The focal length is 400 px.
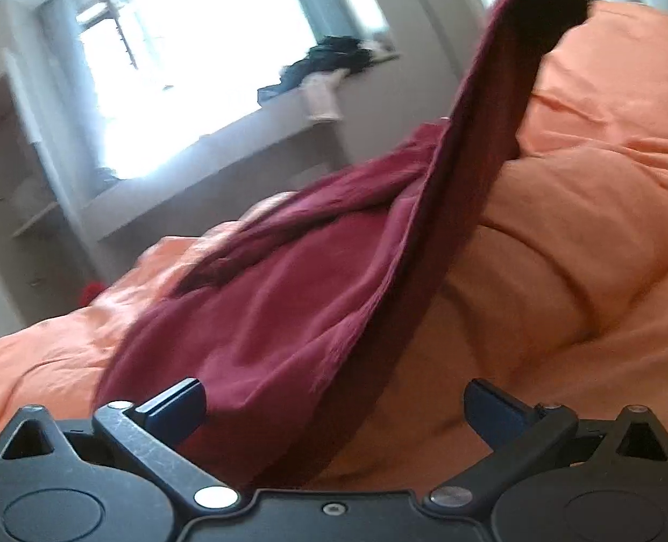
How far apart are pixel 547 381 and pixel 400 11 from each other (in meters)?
2.160

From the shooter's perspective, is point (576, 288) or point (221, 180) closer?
point (576, 288)

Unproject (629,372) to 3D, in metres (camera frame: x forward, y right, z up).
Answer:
(0.189, 0.178, -0.059)

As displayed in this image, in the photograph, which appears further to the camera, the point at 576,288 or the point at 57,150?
the point at 57,150

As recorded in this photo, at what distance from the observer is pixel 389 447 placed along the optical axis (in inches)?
7.93

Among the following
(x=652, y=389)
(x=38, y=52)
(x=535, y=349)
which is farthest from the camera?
(x=38, y=52)

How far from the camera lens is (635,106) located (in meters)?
0.372

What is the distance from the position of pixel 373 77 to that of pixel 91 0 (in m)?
2.110

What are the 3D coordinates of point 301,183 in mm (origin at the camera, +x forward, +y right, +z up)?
(2482, -200, 549)

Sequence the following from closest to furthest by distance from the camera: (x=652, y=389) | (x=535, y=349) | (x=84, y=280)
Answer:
(x=652, y=389) → (x=535, y=349) → (x=84, y=280)

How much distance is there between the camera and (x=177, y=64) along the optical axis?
2375 mm

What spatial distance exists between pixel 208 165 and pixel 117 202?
0.528 m

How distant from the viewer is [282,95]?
184.8 cm

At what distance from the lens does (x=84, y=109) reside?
204.2cm

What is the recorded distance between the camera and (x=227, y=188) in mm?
2407

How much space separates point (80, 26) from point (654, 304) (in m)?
3.063

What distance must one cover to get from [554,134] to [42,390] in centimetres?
63.3

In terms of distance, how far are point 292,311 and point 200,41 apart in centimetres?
284.0

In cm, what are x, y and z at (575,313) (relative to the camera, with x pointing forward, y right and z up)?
(23.0, 15.9, -2.7)

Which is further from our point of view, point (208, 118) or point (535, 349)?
point (208, 118)

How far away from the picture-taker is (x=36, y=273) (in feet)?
6.314

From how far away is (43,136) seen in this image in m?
1.623

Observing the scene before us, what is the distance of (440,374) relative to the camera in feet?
0.697
